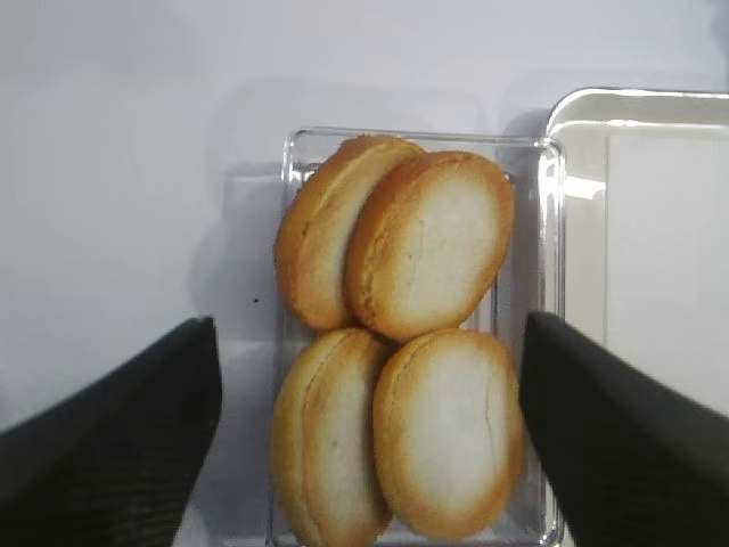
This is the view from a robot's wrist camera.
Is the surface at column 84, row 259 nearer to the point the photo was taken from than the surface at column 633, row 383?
no
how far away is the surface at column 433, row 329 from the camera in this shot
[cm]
About 27 cm.
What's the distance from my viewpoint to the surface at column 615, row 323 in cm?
Around 31 cm.
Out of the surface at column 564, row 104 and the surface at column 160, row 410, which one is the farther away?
the surface at column 564, row 104
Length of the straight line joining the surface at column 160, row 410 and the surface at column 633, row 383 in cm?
It's about 7 cm.
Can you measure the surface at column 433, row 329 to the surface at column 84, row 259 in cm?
18 cm
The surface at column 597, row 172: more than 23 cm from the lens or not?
yes
